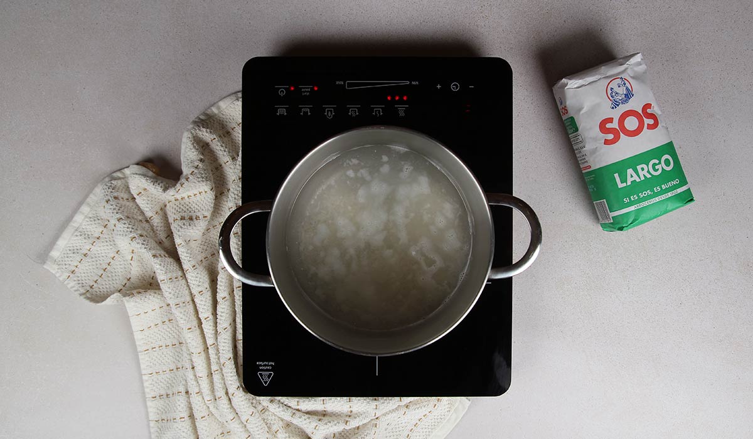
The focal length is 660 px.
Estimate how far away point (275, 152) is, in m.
0.714
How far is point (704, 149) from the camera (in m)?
0.778
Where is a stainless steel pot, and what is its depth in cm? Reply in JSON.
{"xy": [409, 332], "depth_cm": 66.5}
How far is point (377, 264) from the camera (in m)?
0.687
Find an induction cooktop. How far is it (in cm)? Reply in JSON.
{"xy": [332, 111], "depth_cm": 71.2}
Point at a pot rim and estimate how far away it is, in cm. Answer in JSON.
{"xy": [473, 188], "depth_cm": 63.1}
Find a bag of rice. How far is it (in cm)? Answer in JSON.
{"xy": [621, 143], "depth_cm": 70.9}
